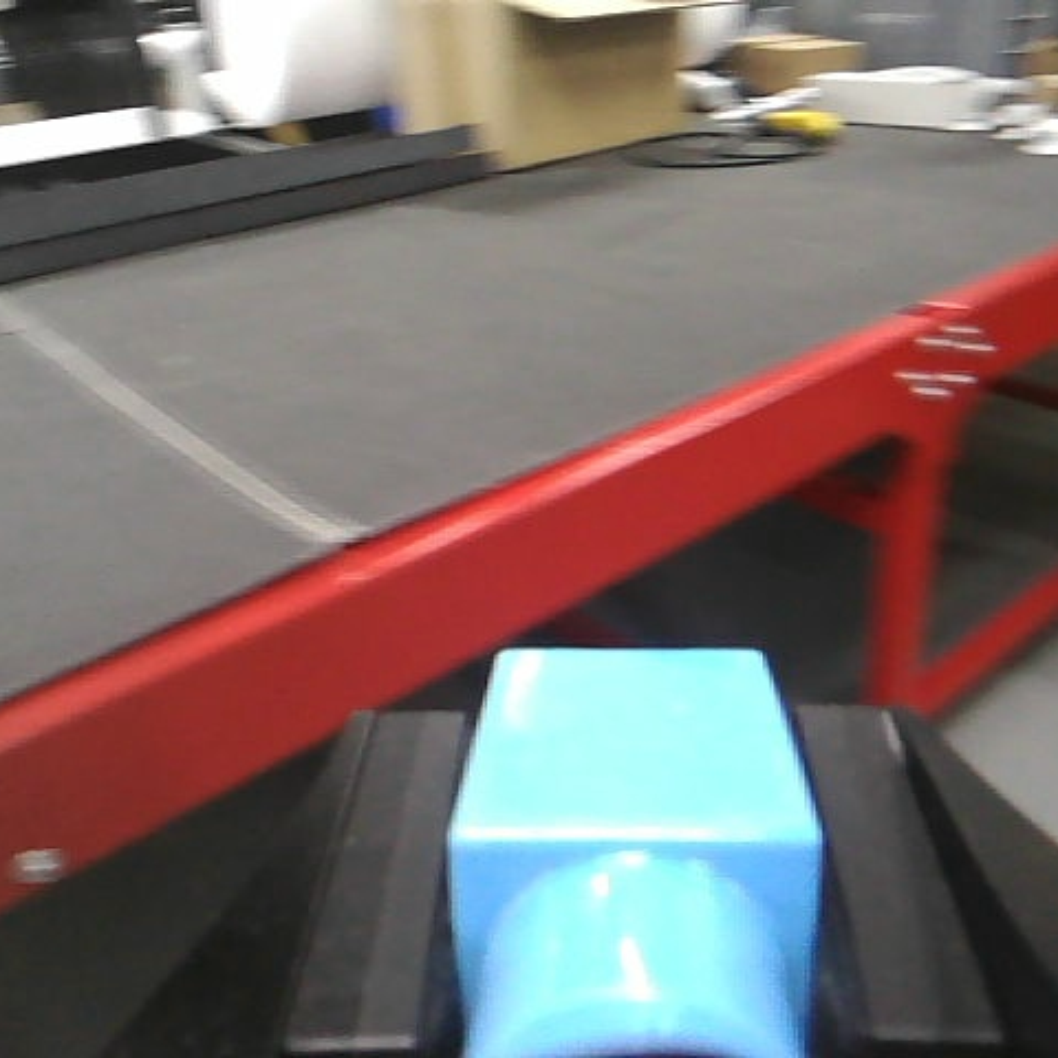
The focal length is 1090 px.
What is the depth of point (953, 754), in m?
0.11
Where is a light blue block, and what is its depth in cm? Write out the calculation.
Position in the image: (640, 772)
Opposite edges: (448, 853), (825, 853)
Span in pixels = 825 - 448 = 377 px
Actual span ≈ 3.1 cm
Depth = focal length × actual span / span in pixels = 1090 × 3.1 / 377 = 9.0 cm
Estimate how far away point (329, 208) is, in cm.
153.8
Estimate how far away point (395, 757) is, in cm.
10.6
